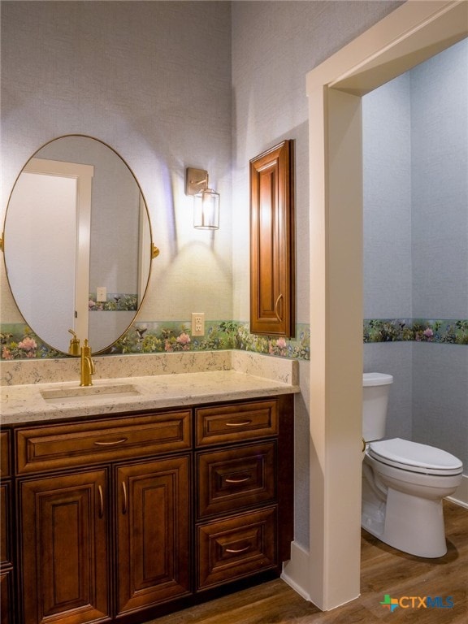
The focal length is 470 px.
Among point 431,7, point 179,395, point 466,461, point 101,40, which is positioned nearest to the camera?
point 431,7

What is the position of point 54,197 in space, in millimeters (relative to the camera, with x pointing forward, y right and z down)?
(2131, -813, -522)

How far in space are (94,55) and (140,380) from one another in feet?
5.11

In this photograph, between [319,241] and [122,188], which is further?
[122,188]

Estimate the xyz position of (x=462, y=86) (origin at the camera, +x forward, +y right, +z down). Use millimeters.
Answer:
(2891, 1409, -1389)

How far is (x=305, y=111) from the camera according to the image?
202 cm

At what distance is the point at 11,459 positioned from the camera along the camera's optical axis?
156 cm

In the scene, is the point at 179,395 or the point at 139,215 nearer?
the point at 179,395

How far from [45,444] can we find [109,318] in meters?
0.77

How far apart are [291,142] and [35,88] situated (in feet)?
3.83

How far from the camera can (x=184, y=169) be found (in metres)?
2.45

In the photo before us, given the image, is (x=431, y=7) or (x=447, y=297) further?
(x=447, y=297)

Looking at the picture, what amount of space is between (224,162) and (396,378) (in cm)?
178

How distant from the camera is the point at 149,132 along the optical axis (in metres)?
2.36

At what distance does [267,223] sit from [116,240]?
2.40 ft

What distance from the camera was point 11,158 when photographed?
2.04m

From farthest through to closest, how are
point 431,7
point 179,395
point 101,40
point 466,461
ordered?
point 466,461 > point 101,40 > point 179,395 > point 431,7

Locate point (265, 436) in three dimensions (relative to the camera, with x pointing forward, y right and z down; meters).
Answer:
(2.02, 0.13, 0.54)

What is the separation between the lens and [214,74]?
100 inches

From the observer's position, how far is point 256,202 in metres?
2.32

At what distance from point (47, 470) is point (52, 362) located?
622mm

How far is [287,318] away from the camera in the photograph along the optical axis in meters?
2.09

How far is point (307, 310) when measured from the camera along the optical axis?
2.01 m
